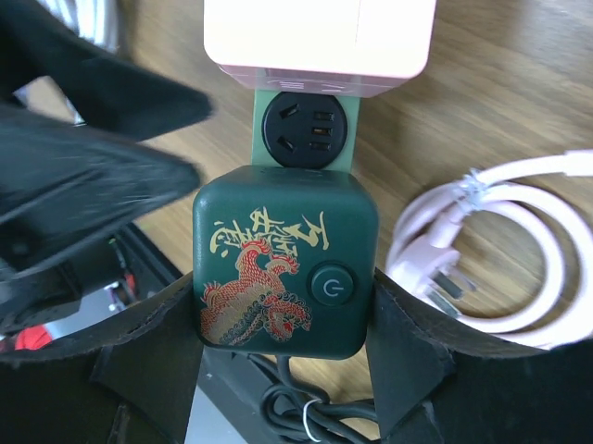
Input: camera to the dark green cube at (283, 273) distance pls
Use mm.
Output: around 109 millimetres
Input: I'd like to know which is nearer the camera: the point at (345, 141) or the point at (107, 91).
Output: the point at (345, 141)
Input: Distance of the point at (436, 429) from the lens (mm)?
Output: around 70 millimetres
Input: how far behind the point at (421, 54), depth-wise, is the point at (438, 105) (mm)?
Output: around 88 millimetres
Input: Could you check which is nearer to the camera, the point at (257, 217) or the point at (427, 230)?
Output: the point at (257, 217)
